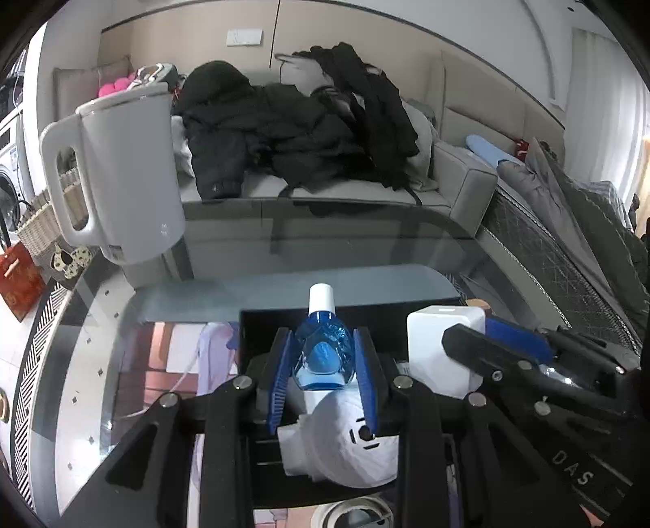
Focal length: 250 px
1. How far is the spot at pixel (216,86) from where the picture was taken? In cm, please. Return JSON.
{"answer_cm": 66.9}
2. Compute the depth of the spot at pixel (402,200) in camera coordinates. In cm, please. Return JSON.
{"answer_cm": 75.1}
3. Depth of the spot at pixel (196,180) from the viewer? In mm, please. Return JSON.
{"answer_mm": 612}
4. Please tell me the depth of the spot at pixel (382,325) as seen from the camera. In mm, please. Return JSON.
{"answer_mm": 186}
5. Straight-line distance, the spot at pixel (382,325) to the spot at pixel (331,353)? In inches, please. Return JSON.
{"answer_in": 3.5}
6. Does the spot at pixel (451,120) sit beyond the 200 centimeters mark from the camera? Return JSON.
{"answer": false}
